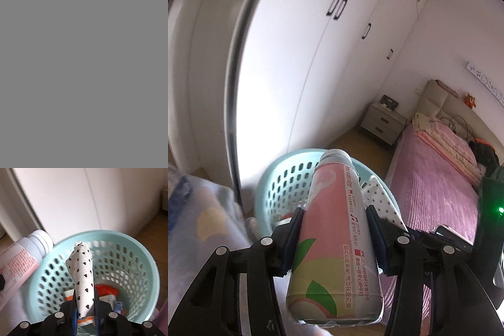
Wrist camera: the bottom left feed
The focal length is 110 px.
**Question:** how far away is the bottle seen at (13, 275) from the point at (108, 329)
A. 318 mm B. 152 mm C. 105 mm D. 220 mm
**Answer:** C. 105 mm

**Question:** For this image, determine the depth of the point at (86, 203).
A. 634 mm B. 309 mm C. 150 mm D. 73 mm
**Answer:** A. 634 mm

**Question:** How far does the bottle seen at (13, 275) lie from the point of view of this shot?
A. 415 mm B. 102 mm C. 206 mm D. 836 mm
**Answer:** B. 102 mm

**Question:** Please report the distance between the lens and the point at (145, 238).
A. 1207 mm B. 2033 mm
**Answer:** A. 1207 mm

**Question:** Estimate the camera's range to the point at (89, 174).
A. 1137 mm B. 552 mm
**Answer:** B. 552 mm

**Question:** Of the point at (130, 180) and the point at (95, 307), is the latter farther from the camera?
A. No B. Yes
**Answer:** A. No

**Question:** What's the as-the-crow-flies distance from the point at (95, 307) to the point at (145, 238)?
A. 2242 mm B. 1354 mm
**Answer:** B. 1354 mm

